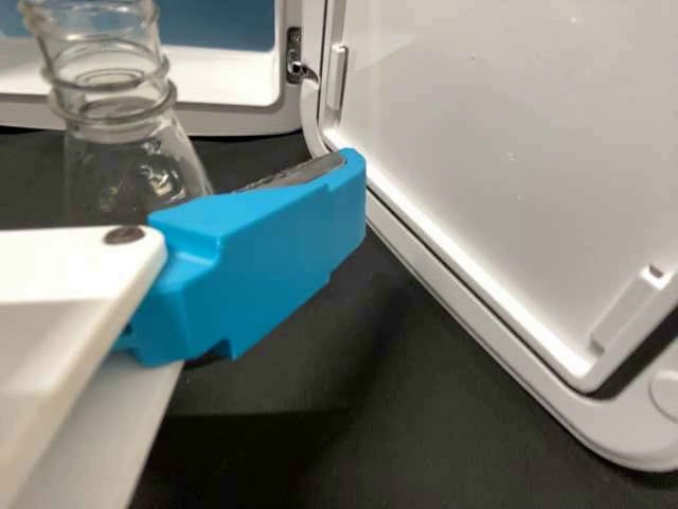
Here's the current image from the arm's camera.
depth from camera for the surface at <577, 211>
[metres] Around 0.160 metres.
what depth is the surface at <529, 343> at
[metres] Around 0.191 metres.
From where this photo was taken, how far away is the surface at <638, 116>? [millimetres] Around 135 millimetres.
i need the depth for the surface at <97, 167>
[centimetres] Around 15.8 centimetres.
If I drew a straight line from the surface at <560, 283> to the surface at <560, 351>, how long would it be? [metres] Around 0.027 metres.
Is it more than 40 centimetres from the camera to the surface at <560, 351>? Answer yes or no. No.
